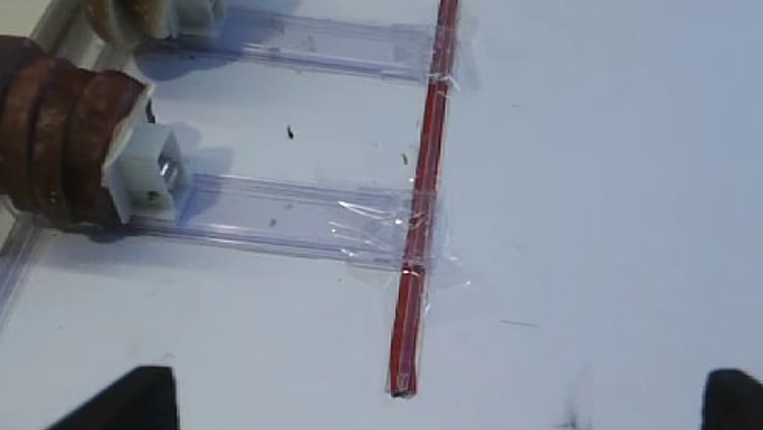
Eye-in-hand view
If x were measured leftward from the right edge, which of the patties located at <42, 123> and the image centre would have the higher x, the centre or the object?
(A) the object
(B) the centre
A

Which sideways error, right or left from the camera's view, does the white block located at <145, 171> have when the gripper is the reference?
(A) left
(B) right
A

